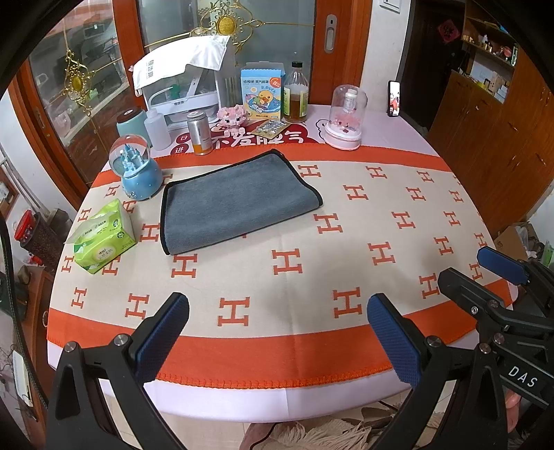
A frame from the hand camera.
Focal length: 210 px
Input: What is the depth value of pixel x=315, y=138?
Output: 54.5 centimetres from the camera.
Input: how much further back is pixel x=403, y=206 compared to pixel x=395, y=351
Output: About 33.7 centimetres.
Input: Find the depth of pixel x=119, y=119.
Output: 43.0 centimetres, roughly.
